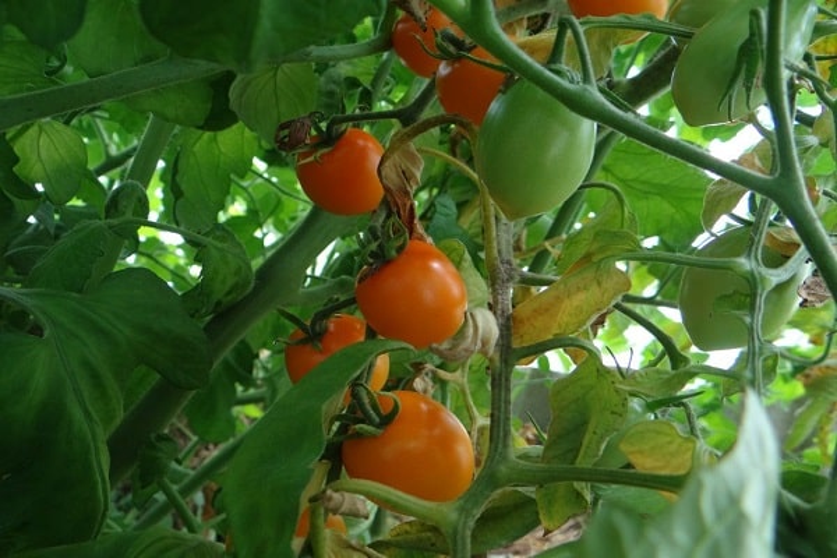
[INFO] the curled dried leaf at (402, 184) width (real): 14mm
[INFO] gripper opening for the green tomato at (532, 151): 44mm
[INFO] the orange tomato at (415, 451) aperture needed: 36mm
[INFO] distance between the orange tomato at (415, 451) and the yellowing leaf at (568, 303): 84mm
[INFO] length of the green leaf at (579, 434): 63mm
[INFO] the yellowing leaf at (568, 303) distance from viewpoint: 572mm
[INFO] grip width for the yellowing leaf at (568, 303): 20mm
